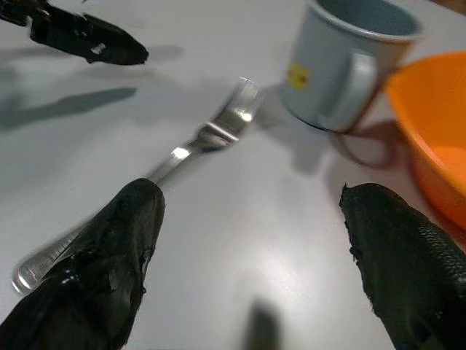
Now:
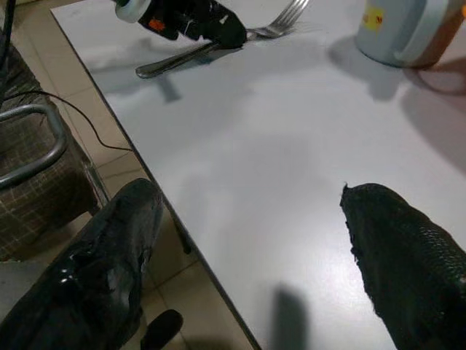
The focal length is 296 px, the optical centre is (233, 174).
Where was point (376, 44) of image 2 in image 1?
[300, 102]
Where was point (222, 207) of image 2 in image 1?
out of view
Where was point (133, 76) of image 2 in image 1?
out of view
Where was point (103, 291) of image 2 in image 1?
on the gripper
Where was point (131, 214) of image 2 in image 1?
on the gripper
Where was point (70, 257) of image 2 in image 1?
on the gripper
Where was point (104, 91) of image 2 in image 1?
out of view
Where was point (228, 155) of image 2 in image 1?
hidden
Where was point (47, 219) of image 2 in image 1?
out of view
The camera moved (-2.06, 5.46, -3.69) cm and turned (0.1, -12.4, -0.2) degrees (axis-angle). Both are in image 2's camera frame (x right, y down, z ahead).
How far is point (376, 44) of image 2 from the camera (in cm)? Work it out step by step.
In image 1: (300, 102)
Lens distortion: small
Without the rotation = (300, 102) rotated by (-0.1, 12.4, 0.2) degrees = (372, 97)
Parallax in y = 97 - 44 = 53 px
Pixels from centre = 97 - 174 = -77 px
Depth = (focal length * move down - pixels from centre * move ahead) / parallax = (296 * 5.46 - (-77) * (-3.69)) / 53 = (1616.16 - 284.13) / 53 = 1332.03 / 53 = 25.1 cm
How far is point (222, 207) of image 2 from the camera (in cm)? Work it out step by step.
In image 1: out of view, so can't triangulate
Depth by eye: about 17.4 cm
